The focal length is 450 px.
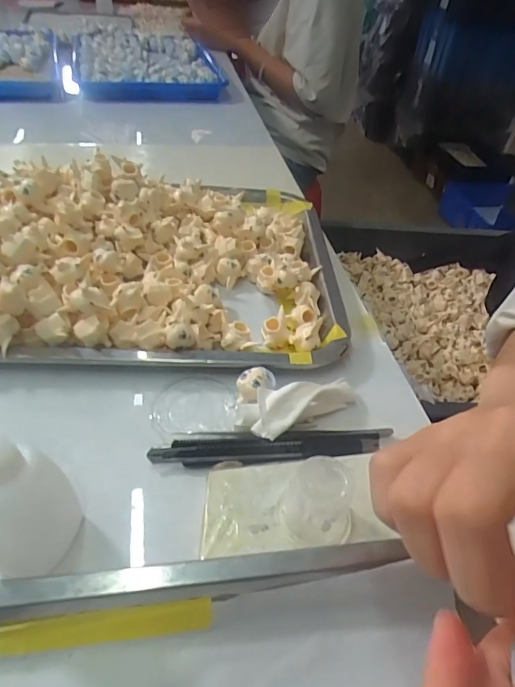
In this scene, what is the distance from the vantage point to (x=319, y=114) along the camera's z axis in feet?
3.26

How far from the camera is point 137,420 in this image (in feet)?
0.92

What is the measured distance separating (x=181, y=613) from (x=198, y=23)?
1228mm

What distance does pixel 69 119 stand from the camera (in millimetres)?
765

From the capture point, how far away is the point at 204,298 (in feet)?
1.13

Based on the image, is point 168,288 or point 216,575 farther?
point 168,288

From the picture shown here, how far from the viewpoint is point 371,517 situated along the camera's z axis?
9.37 inches

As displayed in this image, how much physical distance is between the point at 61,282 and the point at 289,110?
873mm

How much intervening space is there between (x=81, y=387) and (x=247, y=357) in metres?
0.11

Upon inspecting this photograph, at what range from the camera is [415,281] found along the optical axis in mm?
759

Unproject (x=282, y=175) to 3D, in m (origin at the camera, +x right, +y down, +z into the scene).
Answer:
(0.039, -0.265, 0.715)

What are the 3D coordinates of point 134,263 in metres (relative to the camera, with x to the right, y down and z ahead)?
(-0.100, -0.065, 0.369)

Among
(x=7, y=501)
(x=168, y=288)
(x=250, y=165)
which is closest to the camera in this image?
(x=7, y=501)

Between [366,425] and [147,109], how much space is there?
70.4 centimetres

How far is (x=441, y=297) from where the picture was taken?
0.73 meters

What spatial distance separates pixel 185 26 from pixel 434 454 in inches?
49.00

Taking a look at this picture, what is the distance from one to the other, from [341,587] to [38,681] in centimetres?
13.2

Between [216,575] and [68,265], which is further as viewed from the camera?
[68,265]

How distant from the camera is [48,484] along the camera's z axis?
0.19 metres

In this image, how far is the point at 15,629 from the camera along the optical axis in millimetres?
188

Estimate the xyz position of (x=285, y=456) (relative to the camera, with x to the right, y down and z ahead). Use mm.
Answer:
(16, 66, 266)

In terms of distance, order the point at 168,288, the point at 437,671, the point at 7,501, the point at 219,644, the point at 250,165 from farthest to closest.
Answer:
the point at 250,165
the point at 168,288
the point at 219,644
the point at 7,501
the point at 437,671

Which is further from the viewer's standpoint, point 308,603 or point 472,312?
point 472,312
